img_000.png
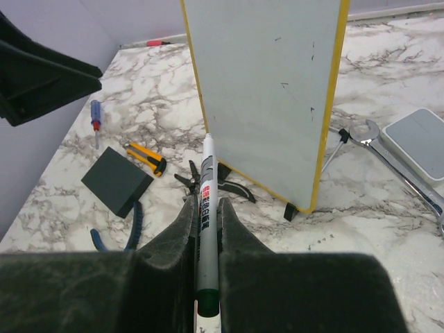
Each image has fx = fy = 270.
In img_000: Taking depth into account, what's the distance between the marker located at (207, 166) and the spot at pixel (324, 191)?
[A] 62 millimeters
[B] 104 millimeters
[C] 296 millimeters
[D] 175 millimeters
[C]
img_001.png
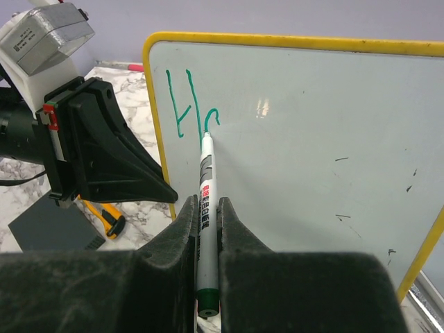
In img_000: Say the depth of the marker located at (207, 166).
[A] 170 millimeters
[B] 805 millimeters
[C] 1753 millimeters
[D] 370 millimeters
[A]
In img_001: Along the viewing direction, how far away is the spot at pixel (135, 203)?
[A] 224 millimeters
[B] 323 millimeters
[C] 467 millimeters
[C]
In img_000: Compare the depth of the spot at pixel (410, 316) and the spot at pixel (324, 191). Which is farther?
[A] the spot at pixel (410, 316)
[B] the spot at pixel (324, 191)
[B]
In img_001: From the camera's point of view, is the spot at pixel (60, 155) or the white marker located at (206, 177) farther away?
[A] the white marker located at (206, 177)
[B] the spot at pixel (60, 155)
[B]
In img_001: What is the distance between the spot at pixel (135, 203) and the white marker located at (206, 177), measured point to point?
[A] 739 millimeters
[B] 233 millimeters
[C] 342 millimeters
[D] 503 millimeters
[C]
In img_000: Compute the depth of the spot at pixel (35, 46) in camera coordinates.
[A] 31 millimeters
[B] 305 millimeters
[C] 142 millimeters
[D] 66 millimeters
[B]
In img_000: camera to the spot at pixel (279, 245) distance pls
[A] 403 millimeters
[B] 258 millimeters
[A]
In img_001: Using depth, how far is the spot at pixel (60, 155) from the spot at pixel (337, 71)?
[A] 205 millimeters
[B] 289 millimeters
[A]
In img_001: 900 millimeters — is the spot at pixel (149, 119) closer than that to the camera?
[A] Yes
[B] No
[A]
